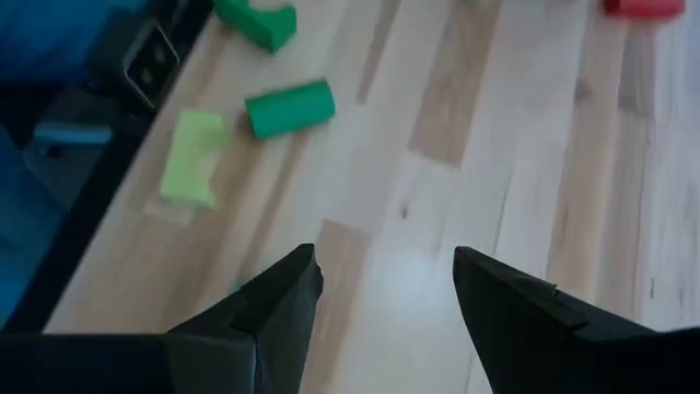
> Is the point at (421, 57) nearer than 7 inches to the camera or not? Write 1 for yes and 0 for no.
0
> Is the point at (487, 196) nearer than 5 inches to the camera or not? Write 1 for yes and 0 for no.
0
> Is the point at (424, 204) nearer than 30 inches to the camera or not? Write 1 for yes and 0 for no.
1
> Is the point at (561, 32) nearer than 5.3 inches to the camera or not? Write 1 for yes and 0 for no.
0
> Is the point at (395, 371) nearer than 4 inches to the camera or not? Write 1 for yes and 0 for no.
0
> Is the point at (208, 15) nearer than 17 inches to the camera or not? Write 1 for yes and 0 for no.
1
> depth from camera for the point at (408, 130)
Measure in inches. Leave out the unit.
11.3
